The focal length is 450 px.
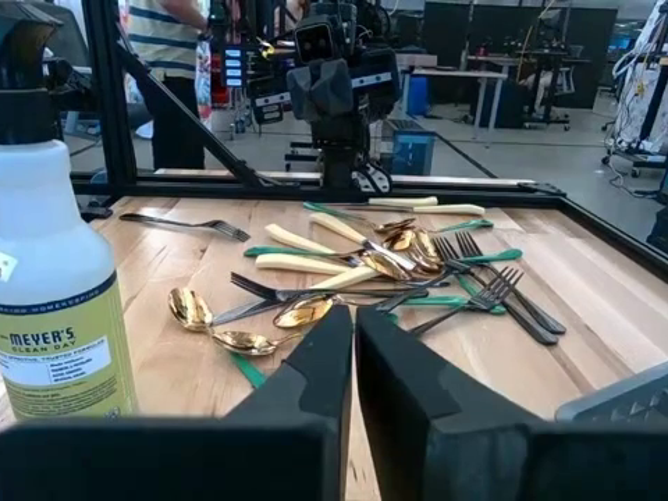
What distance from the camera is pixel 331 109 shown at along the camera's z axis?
53.2cm

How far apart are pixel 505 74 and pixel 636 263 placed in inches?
180.19

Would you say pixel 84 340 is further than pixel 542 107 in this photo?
No

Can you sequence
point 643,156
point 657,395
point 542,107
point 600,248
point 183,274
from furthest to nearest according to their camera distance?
point 542,107, point 643,156, point 600,248, point 183,274, point 657,395

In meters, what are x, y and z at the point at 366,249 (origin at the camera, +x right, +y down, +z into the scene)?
(0.039, -0.001, 0.559)

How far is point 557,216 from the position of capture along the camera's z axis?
74.0 cm

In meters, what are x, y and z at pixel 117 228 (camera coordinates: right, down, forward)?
(-0.297, -0.030, 0.606)

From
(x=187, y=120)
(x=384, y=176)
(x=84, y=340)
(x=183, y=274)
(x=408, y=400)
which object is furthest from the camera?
(x=384, y=176)

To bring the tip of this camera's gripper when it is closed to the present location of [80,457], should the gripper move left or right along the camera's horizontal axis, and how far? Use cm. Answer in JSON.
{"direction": "left", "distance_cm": 2.5}

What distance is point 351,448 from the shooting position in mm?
290

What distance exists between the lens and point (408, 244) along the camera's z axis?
1.899 feet

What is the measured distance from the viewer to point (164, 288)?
0.465 meters

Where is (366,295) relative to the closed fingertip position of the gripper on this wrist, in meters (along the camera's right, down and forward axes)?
(0.028, 0.028, 0.361)

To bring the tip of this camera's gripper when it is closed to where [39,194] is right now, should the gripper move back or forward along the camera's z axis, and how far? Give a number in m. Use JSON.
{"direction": "forward", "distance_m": 0.100}

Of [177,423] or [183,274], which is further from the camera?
[183,274]

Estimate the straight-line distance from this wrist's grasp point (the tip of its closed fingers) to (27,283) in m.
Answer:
0.181

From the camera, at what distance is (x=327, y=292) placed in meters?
0.459

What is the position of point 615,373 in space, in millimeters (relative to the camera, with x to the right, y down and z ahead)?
(228, 100, 377)

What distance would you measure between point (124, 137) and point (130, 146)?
2.0cm

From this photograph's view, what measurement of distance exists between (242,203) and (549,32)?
4947 millimetres

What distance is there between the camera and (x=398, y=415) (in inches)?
2.82

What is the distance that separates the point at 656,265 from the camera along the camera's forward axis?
562 millimetres

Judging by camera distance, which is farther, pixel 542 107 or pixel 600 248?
pixel 542 107

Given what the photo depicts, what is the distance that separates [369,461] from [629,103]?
4.538 meters

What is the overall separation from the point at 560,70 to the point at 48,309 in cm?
540.8

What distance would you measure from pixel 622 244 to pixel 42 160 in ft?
2.191

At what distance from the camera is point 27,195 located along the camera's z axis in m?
0.206
